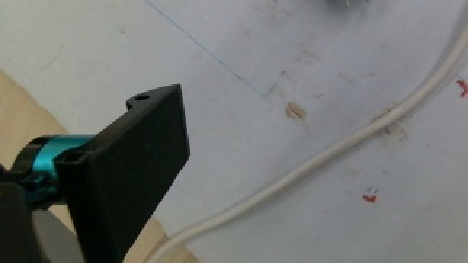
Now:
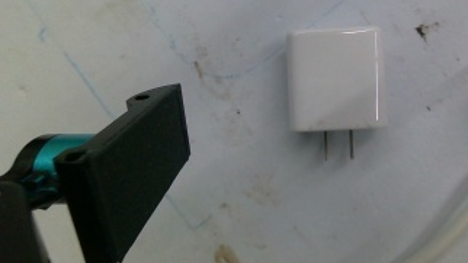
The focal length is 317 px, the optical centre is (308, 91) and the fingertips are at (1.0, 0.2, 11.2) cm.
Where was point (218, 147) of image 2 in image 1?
[267, 31]
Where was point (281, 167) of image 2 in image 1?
[317, 31]
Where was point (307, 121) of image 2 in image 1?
out of view
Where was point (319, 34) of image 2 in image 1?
out of view
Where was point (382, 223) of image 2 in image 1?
[408, 52]
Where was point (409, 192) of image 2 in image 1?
[424, 22]
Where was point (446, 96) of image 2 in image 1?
out of view
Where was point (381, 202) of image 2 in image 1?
[403, 36]
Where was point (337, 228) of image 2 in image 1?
[373, 66]
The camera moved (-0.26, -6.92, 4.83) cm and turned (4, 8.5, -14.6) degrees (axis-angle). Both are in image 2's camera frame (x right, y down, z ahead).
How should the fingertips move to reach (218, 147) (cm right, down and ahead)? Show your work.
In image 1: (267, 31)
Lens distortion: small
With the camera's turn undone = (267, 31) rotated by (-4, -8.5, 14.6) degrees = (233, 38)
Disparity in y = 38 - 147 = -109 px
Pixels from centre = 38 - 91 = -53 px
Depth = (focal length * move down - pixels from centre * move ahead) / disparity = (317 * (-6.92) - (-53) * 4.83) / (-109) = (-2193.64 - (-255.99)) / (-109) = -1937.65 / (-109) = 17.8 cm
Right of the camera = (x - centre x) * depth / focal length = (218 - 308) * 17.8 / 317 = -5.1 cm
Down from the camera = (y - centre y) * depth / focal length = (147 - 91) * 17.8 / 317 = 3.1 cm
Offset = (right, down, depth) - fingertips = (-5.1, 3.1, 17.8) - (1.0, 0.2, 11.2) = (-6.1, 2.9, 6.6) cm
Between the fingers? no
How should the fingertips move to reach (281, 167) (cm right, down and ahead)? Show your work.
In image 1: (317, 31)
Lens distortion: small
With the camera's turn undone = (317, 31) rotated by (-4, -8.5, 14.6) degrees = (282, 52)
Disparity in y = 52 - 167 = -115 px
Pixels from centre = 52 - 91 = -39 px
Depth = (focal length * move down - pixels from centre * move ahead) / disparity = (317 * (-6.92) - (-39) * 4.83) / (-115) = (-2193.64 - (-188.37)) / (-115) = -2005.27 / (-115) = 17.4 cm
Right of the camera = (x - centre x) * depth / focal length = (281 - 308) * 17.4 / 317 = -1.5 cm
Down from the camera = (y - centre y) * depth / focal length = (167 - 91) * 17.4 / 317 = 4.2 cm
Offset = (right, down, depth) - fingertips = (-1.5, 4.2, 17.4) - (1.0, 0.2, 11.2) = (-2.5, 4.0, 6.2) cm
Between the fingers? no
